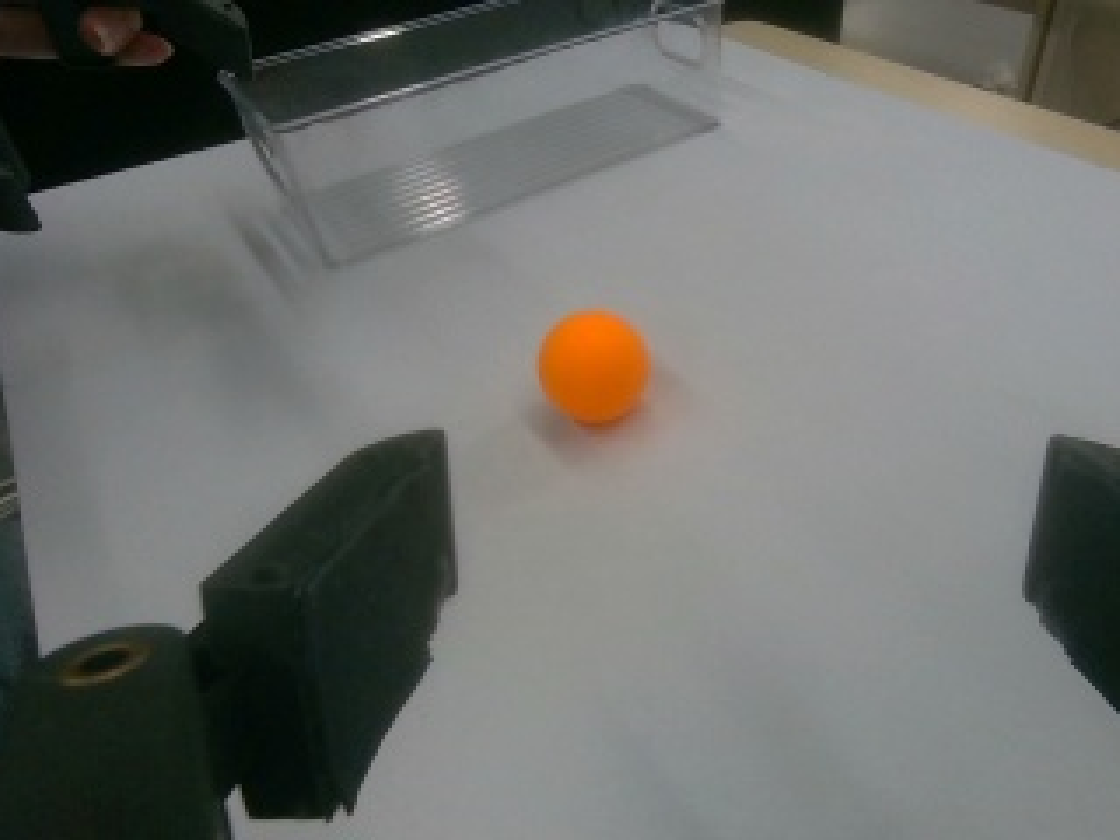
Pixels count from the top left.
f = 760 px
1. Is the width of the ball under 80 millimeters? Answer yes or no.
Yes
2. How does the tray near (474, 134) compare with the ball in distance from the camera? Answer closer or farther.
farther
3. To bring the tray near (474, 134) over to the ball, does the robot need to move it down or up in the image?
down
